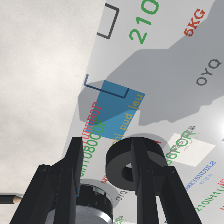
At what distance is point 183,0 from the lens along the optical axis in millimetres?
114

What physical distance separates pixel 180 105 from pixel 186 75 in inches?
1.12

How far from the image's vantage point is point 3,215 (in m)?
0.26

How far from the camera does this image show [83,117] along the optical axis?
0.533 feet

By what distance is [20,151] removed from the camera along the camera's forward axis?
0.604ft

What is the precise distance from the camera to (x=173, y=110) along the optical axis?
0.16 meters

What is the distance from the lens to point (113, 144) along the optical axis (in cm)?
18.2

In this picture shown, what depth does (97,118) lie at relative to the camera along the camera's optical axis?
163 mm

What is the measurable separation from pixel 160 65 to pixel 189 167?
5.27 inches

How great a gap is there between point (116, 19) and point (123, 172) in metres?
0.15

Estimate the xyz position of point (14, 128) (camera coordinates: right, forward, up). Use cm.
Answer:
(-9.6, 16.7, -1.6)

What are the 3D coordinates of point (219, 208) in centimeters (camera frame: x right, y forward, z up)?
(15.8, 25.6, -14.2)

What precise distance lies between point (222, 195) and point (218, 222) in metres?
0.08

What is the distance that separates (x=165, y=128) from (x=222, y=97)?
5.6 centimetres

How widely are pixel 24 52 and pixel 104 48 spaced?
6.1cm

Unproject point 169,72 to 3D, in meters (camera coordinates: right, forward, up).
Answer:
(0.047, 0.140, 0.032)

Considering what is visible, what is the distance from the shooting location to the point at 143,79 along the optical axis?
0.469 feet

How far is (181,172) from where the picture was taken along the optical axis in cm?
20.9
